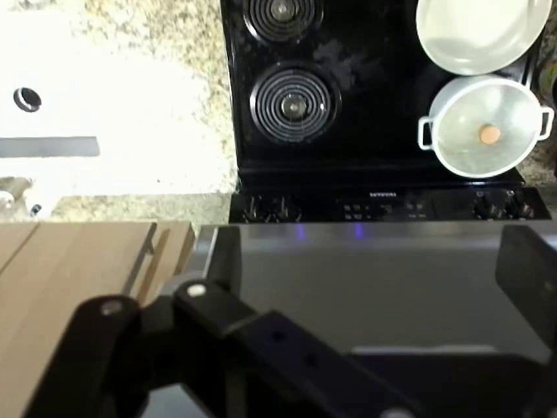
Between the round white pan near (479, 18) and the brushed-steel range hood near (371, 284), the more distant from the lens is the round white pan.
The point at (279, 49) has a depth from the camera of 114.1 centimetres.
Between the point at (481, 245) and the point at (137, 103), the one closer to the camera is the point at (481, 245).
